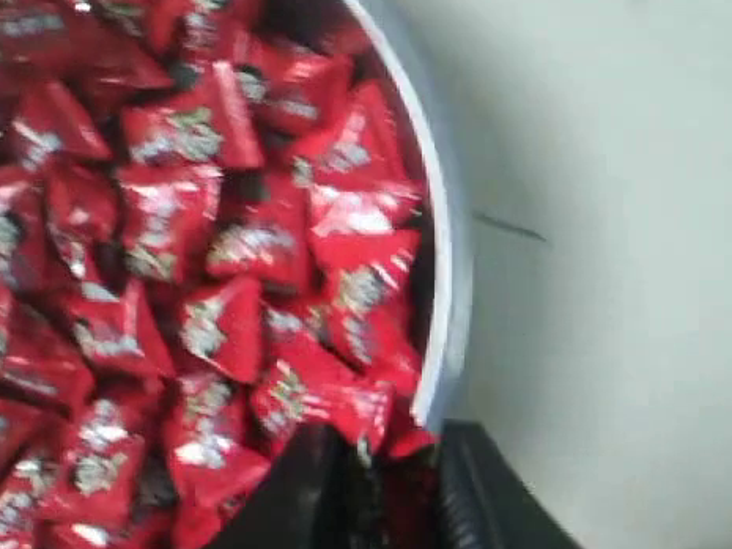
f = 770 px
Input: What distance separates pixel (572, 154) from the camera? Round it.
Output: Approx. 22 centimeters
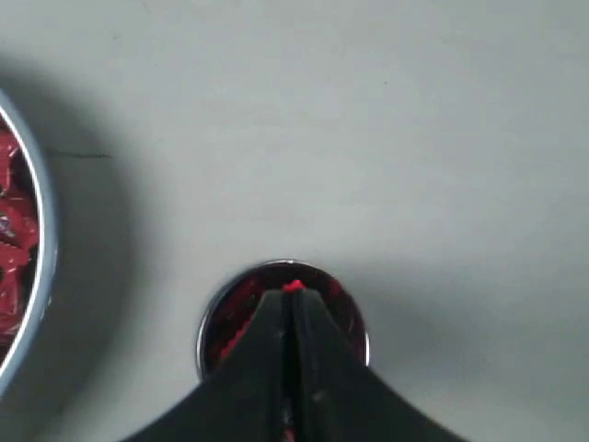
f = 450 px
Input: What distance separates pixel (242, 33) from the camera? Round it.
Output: Approx. 28 centimeters
